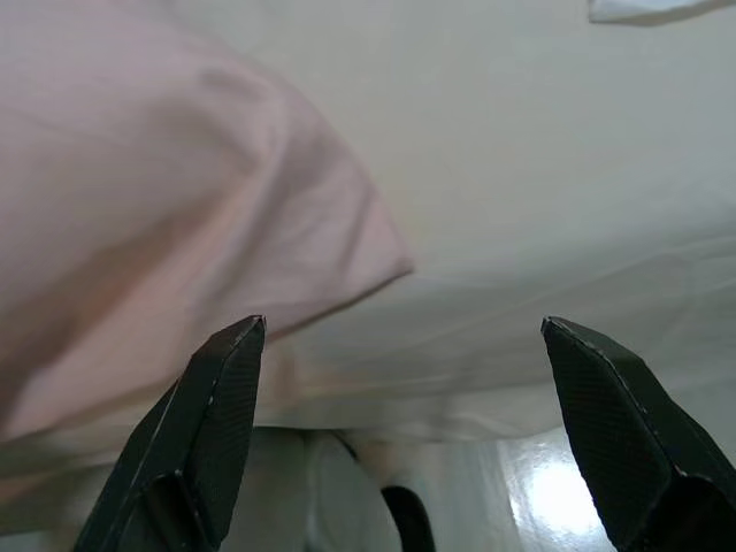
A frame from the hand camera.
Question: Compute the depth of the point at (466, 68) in camera coordinates. Reply in plain English.
Answer: Looking through the camera, the point at (466, 68) is about 173 mm away.

Question: Guess how far the point at (541, 529) is from the lens. Reply in plain English.
Answer: Looking through the camera, the point at (541, 529) is about 513 mm away.

Question: is the camera less than 200 mm away from the point at (253, 98)
Answer: Yep.

